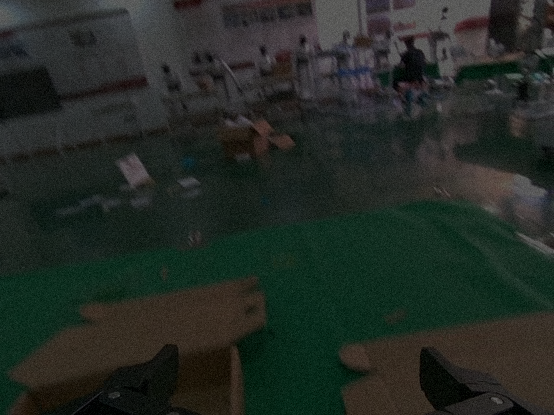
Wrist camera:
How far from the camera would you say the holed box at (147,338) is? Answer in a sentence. From where the picture was taken, the holed box at (147,338) is about 0.46 m away.
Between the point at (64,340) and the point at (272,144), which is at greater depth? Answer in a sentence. From the camera's viewpoint, the farther of the point at (64,340) and the point at (272,144) is the point at (272,144).
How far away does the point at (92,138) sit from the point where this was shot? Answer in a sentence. In camera coordinates, the point at (92,138) has a depth of 6.08 m.
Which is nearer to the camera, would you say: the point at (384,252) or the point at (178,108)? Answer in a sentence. Of the point at (384,252) and the point at (178,108), the camera is closer to the point at (384,252).
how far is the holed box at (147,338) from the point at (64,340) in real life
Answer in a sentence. The direct distance between the point at (64,340) and the holed box at (147,338) works out to 0.14 m.
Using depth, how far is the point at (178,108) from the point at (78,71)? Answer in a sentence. The Euclidean distance from the point at (178,108) to the point at (78,71) measures 1.71 m.
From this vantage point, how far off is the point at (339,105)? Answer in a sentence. The depth at the point at (339,105) is 6.60 m.
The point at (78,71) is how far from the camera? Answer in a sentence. The depth of the point at (78,71) is 5.68 m.
